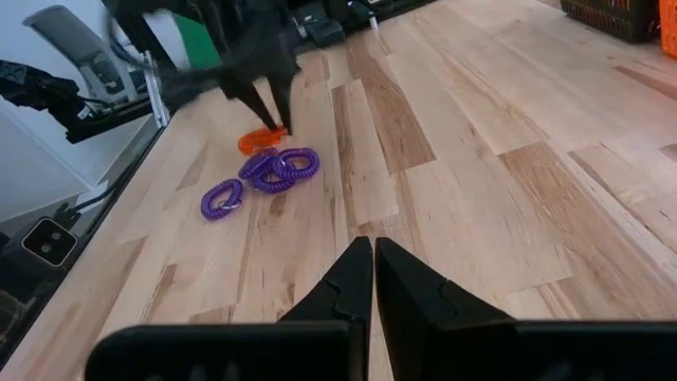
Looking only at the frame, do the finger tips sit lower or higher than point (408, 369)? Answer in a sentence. The finger tips are higher in the frame.
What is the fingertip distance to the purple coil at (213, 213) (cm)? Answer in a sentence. The straight-line distance between the gripper tips and the purple coil at (213, 213) is 27.5cm.
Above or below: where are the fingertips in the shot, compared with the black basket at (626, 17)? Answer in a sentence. The fingertips appear below the black basket at (626, 17) in the shot.
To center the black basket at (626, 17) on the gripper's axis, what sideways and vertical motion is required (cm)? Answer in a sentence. The in-plane displacement from the gripper axis to the black basket at (626, 17) amounts to 25.7cm right and 9.7cm up.
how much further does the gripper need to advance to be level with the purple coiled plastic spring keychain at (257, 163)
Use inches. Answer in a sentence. In the pointing direction, the distance still to close between the jaws and the purple coiled plastic spring keychain at (257, 163) is 10.1in.
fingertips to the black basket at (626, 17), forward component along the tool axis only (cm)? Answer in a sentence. Along the gripper's pointing direction, the black basket at (626, 17) lies ahead of the fingertips by 25.9cm.
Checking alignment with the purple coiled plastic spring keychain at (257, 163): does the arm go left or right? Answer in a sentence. For alignment with the purple coiled plastic spring keychain at (257, 163), the direction of travel is left.
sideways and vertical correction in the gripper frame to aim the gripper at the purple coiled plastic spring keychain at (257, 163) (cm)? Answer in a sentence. The alignment correction needed for the purple coiled plastic spring keychain at (257, 163) in gripper coordinates is 9.7cm left and 4.4cm down.
